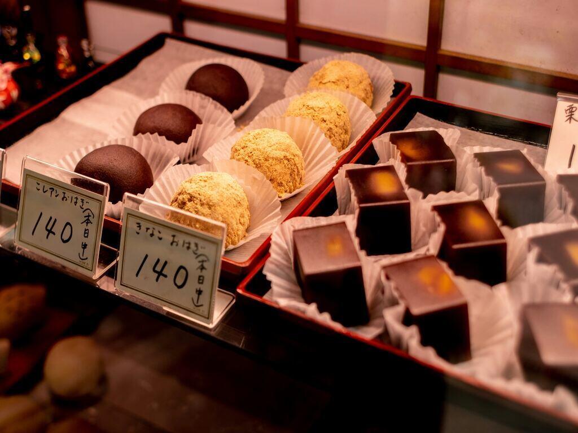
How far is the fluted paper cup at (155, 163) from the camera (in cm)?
45.9
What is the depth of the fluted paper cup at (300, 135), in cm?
43.4
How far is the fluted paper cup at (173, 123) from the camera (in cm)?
50.7
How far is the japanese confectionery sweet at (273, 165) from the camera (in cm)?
40.2
